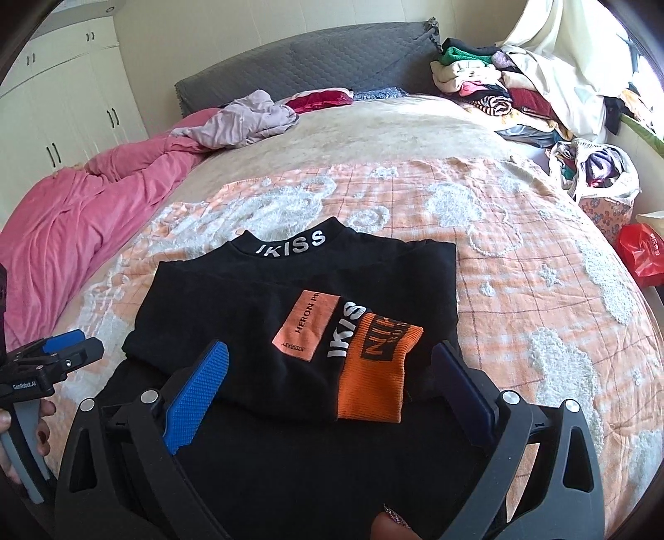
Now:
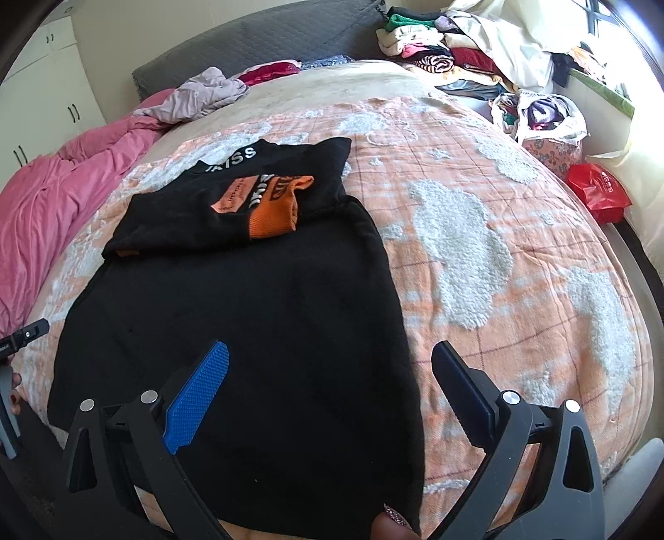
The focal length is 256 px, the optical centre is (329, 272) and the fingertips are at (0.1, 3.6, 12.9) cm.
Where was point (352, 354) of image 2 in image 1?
out of view
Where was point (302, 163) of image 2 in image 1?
[396, 279]
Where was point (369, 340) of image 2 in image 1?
out of view
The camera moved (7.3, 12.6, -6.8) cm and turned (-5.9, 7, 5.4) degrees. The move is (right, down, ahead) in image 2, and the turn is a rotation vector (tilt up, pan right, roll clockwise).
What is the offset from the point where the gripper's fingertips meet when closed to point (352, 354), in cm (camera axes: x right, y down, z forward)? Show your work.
Match in image 1: out of view, so can't triangulate
Depth by eye ≈ 15.2 cm
Right of the camera = (x - centre x) · depth / focal length = (352 - 329) · 15.2 / 256 = 1.4 cm
Down from the camera = (y - centre y) · depth / focal length = (354 - 272) · 15.2 / 256 = 4.9 cm
Offset = (right, down, depth) - fingertips = (1.4, 4.9, 15.2) - (0.1, 3.6, 12.9) = (1.3, 1.3, 2.3) cm
Would closing now pinch that exact spot? no
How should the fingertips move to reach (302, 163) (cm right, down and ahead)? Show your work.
Match in image 1: (396, 279)
Lens distortion: too large to triangulate
Depth by eye ≈ 31.6 cm
Right of the camera ≈ -3.6 cm
Down from the camera ≈ -14.5 cm
Offset = (right, down, depth) - fingertips = (-3.6, -14.5, 31.6) - (0.1, 3.6, 12.9) = (-3.7, -18.1, 18.7) cm
Would closing now pinch that exact spot? no
